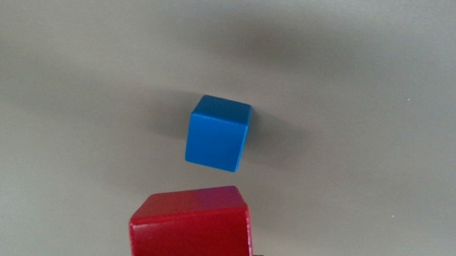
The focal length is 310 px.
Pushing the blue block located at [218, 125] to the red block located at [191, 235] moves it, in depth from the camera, closer
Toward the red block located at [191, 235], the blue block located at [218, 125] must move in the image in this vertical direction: down.
